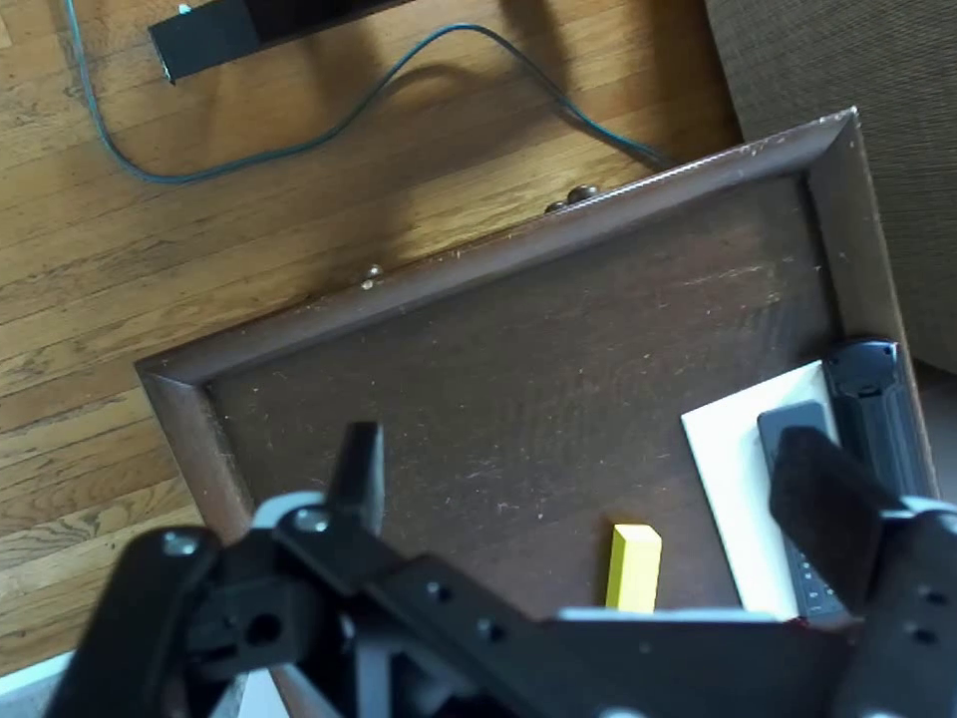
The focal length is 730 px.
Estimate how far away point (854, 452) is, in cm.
52.6
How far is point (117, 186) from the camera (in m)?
1.101
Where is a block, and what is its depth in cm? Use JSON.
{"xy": [634, 567], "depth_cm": 52.9}
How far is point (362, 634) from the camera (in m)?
0.095
